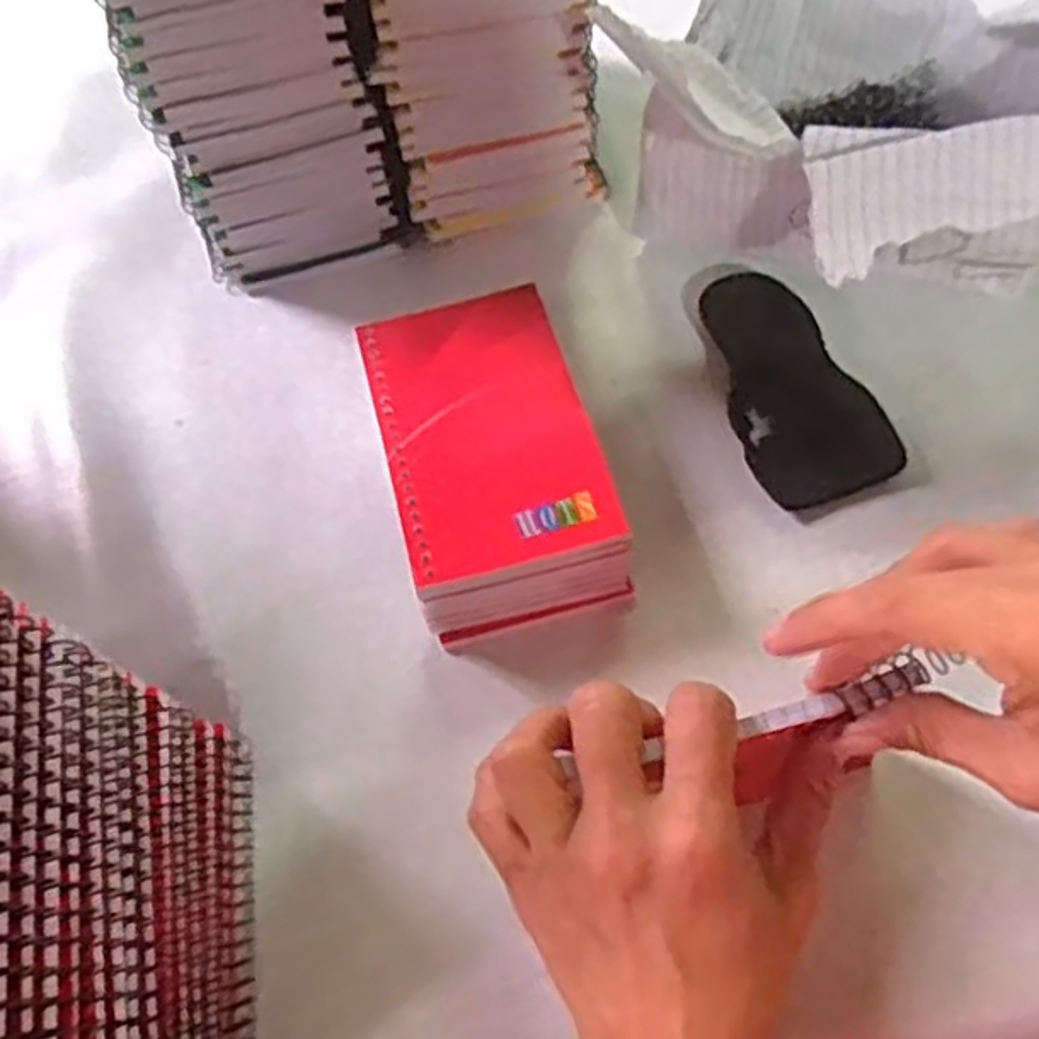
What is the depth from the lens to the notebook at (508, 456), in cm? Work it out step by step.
Opposite edges: (446, 306), (514, 575)
Real span across the line of sight ≈ 11.2 cm
Span in pixels = √((514 - 446)² + (575 - 306)²) = 277 px
Focal length ≈ 1020 px
Depth = focal length × real span / span in pixels = 1020 × 11.2 / 277 = 41.2 cm
